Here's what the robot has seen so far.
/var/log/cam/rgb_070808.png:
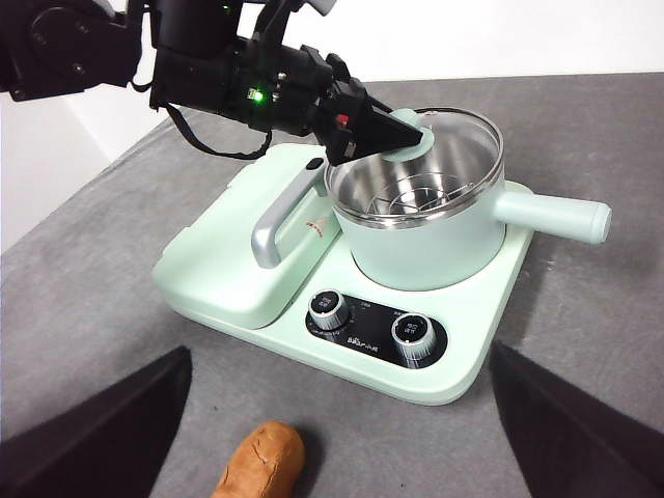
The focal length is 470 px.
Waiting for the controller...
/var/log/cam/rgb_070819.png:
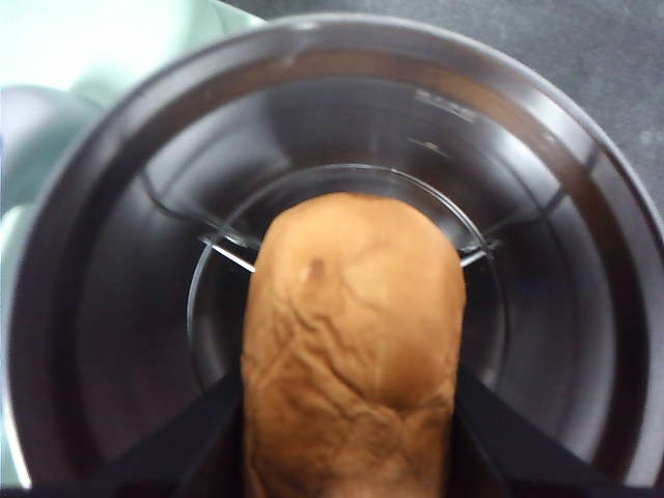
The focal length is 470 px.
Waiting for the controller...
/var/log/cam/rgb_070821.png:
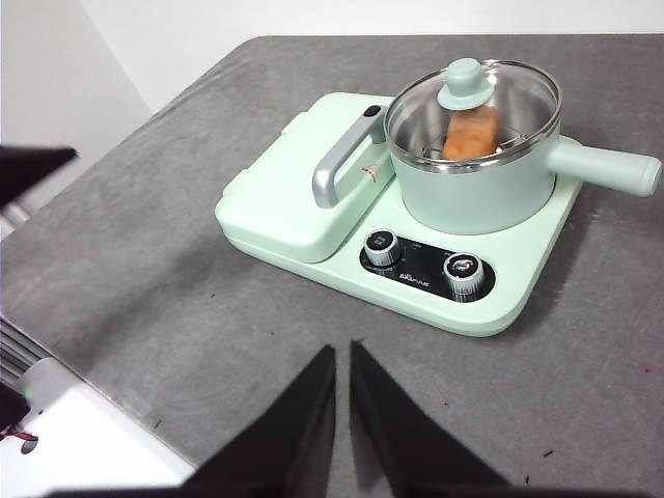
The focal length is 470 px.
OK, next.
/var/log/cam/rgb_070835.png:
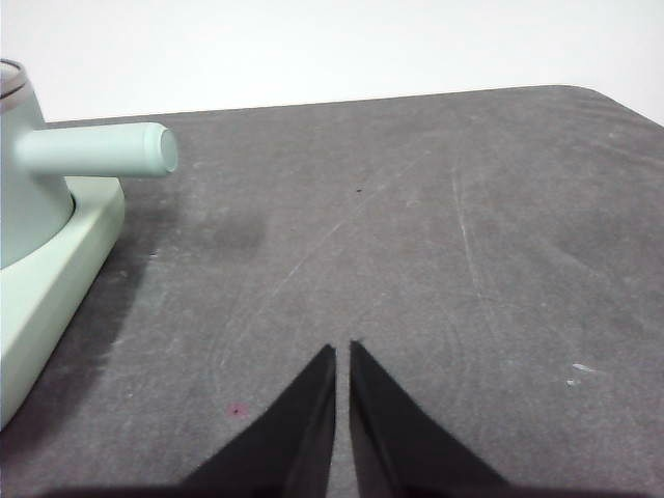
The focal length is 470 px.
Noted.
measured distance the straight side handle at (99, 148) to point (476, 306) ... 25 cm
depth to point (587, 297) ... 31 cm
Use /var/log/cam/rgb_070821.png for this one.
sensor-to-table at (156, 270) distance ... 63 cm
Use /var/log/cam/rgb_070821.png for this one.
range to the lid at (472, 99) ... 41 cm
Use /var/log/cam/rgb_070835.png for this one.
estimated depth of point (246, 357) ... 28 cm
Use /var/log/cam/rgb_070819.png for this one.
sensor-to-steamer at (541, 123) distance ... 10 cm
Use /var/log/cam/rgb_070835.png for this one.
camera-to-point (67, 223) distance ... 31 cm
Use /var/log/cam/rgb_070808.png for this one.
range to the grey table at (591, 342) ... 40 cm
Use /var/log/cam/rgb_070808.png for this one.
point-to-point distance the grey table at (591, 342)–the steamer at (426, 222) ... 18 cm
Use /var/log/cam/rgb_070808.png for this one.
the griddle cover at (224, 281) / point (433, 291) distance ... 20 cm
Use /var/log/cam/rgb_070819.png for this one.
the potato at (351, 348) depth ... 8 cm
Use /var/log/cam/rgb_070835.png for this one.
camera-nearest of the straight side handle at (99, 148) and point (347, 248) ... The straight side handle at (99, 148)
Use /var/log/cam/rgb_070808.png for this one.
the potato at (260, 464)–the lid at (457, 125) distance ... 33 cm
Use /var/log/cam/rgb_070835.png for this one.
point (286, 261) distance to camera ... 36 cm
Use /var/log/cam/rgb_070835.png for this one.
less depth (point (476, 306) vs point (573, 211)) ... Point (476, 306)
